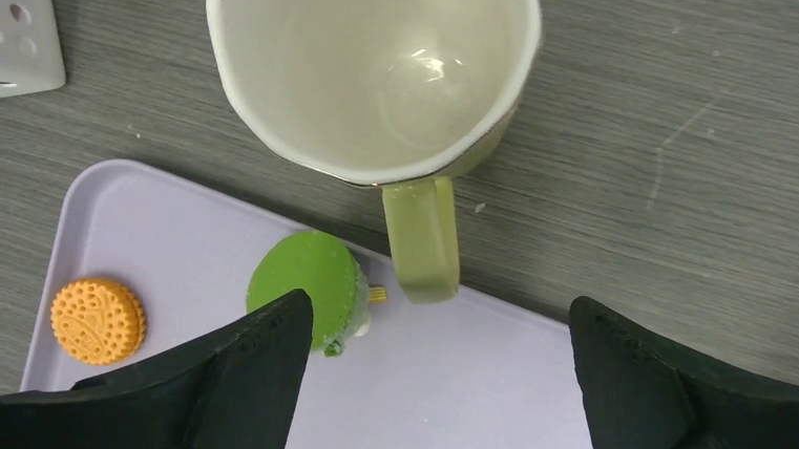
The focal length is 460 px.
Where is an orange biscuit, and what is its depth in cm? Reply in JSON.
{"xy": [97, 316], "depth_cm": 23.7}
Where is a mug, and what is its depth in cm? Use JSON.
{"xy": [372, 83], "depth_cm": 20.7}
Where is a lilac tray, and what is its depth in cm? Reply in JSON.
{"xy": [465, 431], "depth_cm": 23.2}
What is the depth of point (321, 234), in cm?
20.4
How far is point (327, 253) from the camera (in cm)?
19.9
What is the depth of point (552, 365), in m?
0.222
